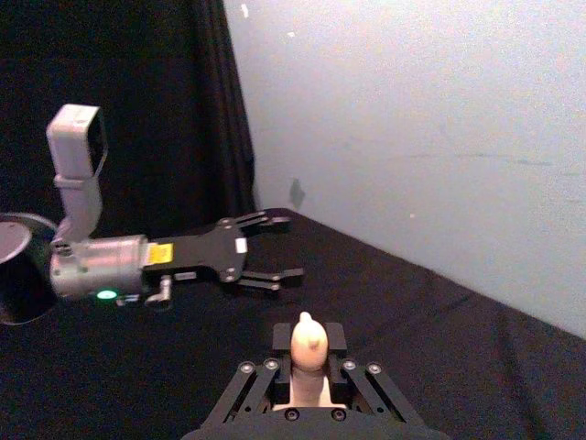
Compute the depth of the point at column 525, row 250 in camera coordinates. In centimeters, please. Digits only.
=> 41
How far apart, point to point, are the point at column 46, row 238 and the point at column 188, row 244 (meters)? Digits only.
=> 0.12
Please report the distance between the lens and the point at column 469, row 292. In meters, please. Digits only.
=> 0.46
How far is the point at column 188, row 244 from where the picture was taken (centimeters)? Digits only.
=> 35
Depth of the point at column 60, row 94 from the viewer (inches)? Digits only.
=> 30
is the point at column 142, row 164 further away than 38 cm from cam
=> Yes
